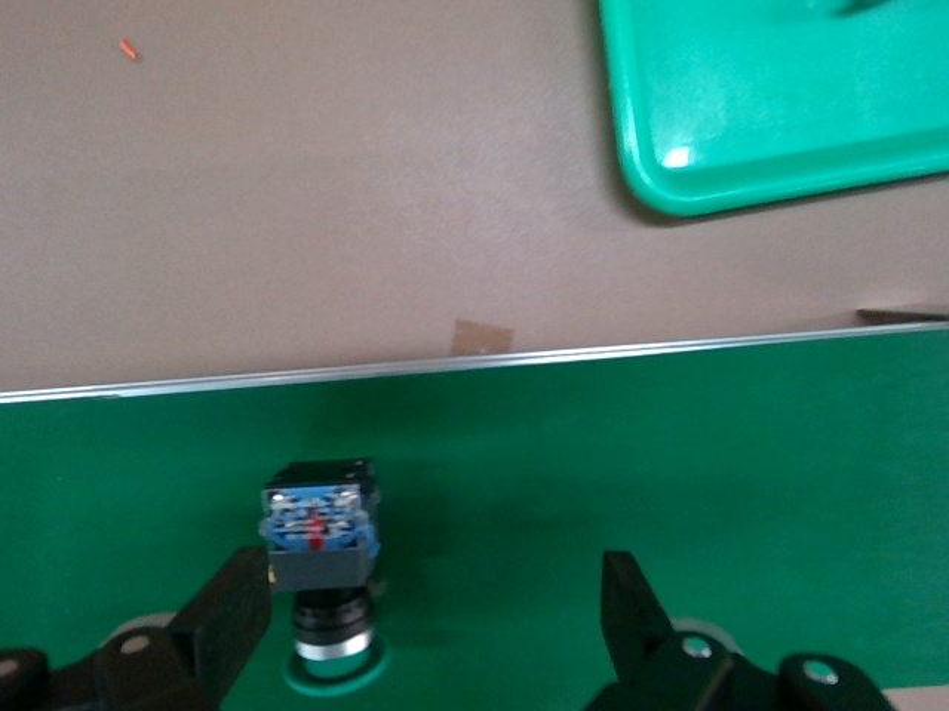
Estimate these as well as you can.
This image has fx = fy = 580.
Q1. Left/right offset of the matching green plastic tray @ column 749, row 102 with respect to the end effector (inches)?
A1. 5.5 right

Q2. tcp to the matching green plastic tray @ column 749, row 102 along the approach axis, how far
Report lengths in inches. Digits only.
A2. 4.9

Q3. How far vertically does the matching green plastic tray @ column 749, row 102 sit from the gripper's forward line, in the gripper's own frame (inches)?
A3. 6.6 up

